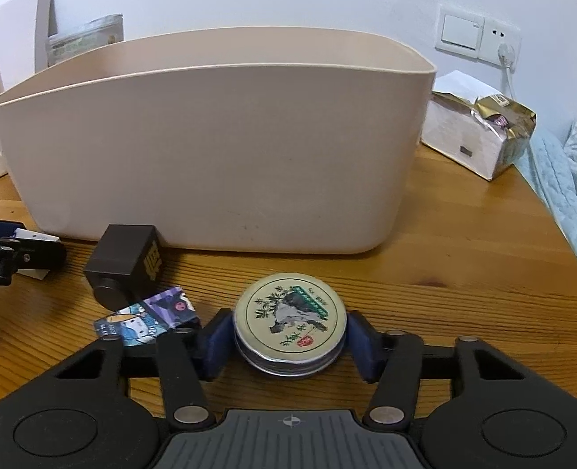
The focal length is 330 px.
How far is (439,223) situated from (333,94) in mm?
156

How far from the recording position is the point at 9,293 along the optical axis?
173 millimetres

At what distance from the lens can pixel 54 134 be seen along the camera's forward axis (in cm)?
13.9

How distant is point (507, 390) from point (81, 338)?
195mm

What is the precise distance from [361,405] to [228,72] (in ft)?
0.505

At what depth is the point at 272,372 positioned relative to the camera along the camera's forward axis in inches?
4.85

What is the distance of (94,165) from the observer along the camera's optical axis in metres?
0.154

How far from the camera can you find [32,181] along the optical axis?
0.167 meters

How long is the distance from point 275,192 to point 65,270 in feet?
0.519

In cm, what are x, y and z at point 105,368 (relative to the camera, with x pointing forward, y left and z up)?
(6.9, 4.6, -3.3)

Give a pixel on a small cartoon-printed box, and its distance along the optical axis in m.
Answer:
(147,315), 0.143 m

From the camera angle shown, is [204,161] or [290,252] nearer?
[204,161]

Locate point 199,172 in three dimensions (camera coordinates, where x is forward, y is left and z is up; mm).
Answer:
(155, 43, 30)

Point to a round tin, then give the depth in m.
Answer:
(290,322), 0.130 m

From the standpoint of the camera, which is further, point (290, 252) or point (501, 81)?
point (501, 81)

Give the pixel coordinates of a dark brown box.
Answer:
(125, 265)

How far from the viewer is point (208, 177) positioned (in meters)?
0.158

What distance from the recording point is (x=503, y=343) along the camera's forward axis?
0.508 feet

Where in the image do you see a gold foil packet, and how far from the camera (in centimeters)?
[478,127], 28.0 centimeters

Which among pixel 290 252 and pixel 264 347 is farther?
pixel 290 252

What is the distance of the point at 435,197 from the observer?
0.872 ft
